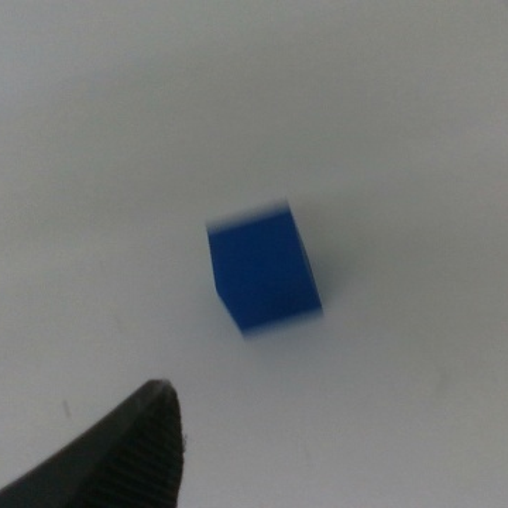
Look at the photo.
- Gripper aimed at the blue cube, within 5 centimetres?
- No
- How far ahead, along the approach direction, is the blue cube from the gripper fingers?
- Roughly 21.8 centimetres ahead of the tips.
